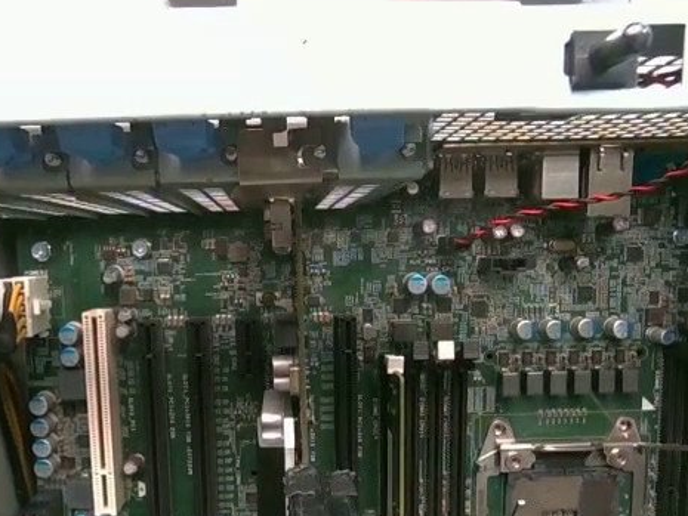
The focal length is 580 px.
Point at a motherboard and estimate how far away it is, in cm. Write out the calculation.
Location: (456, 364)
Endpoints: (30, 375), (664, 386)
Apparent size = √((664 − 30)² + (386 − 375)²) = 634 px
Physical size ≈ 27.6 cm
Distance from the camera = focal length × physical size / apparent size = 580 × 27.6 / 634 = 25.2 cm
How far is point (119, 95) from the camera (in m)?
0.09
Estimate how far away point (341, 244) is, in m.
0.24
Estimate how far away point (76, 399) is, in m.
0.25
